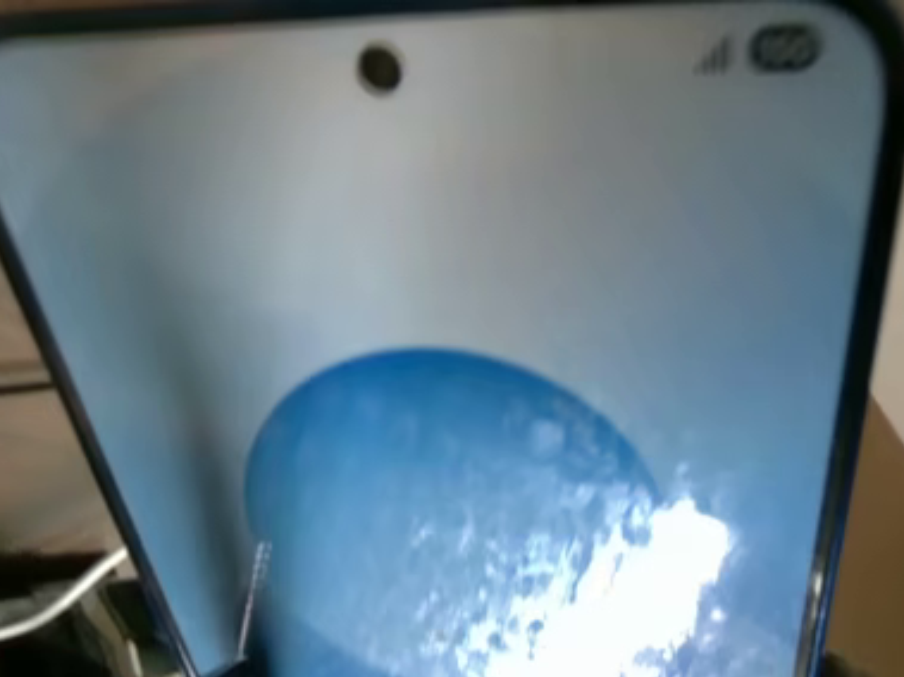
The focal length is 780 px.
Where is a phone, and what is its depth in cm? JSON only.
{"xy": [447, 253], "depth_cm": 6.8}
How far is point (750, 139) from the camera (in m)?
0.064
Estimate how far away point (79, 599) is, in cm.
56.7
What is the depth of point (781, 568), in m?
0.080
